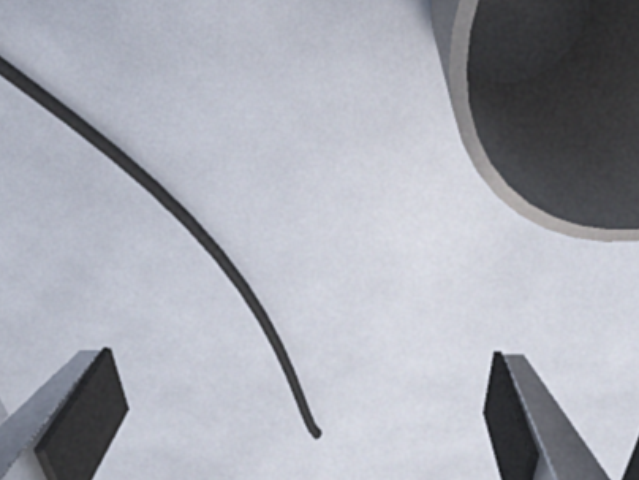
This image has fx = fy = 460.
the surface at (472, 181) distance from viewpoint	17.8 cm
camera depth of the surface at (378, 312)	21.6 cm
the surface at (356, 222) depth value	19.0 cm
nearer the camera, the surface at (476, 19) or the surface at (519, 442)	the surface at (519, 442)
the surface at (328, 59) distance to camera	15.5 cm
